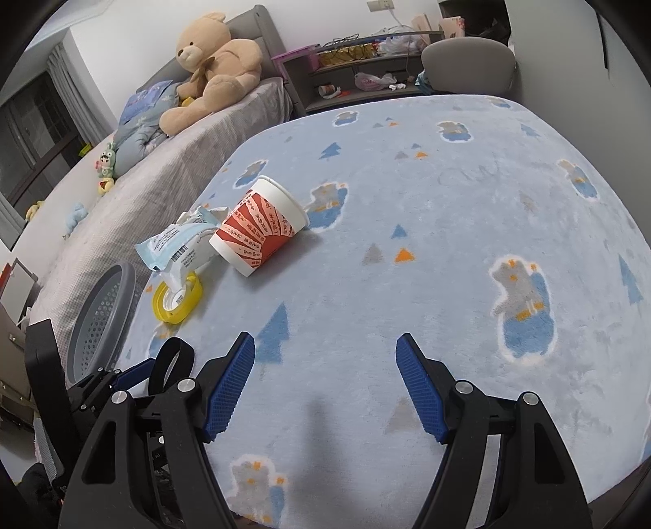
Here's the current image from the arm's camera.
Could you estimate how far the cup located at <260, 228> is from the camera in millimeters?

about 211 millimeters

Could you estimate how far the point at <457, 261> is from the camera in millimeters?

about 182 millimeters

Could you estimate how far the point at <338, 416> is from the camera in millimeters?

about 142 millimeters

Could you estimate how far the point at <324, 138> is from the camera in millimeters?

about 404 millimeters

